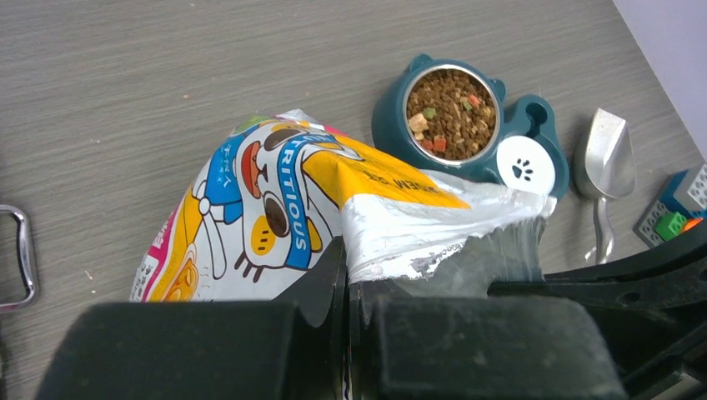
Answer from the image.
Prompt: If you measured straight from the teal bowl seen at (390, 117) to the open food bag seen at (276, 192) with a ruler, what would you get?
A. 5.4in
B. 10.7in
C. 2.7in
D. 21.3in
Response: B.

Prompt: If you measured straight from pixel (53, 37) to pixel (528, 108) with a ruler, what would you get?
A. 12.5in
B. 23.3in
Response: B.

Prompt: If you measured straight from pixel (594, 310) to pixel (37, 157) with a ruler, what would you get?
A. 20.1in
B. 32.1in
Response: A.

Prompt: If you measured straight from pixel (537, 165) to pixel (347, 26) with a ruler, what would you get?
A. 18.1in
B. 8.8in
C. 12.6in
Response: C.

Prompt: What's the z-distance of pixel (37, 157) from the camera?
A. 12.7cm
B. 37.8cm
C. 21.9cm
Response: B.

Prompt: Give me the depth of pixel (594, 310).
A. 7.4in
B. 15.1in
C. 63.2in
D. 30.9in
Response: A.

